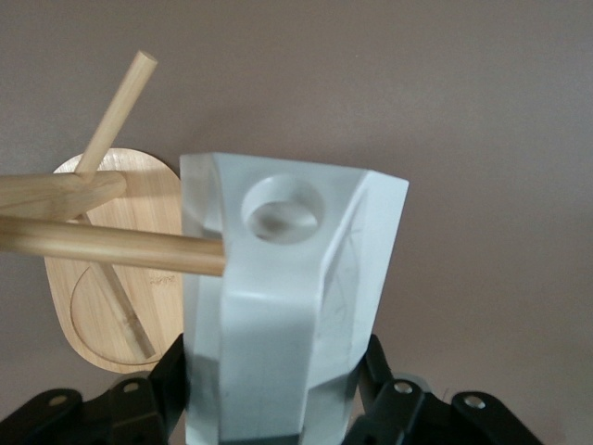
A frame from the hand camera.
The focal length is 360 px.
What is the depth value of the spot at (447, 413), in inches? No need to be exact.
4 in.
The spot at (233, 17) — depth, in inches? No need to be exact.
13 in.
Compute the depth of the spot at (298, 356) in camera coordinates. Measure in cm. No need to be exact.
10 cm.
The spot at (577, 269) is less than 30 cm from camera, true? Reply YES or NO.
NO.
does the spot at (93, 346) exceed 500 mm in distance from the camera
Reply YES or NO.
NO.
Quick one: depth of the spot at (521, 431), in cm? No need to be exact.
9 cm.
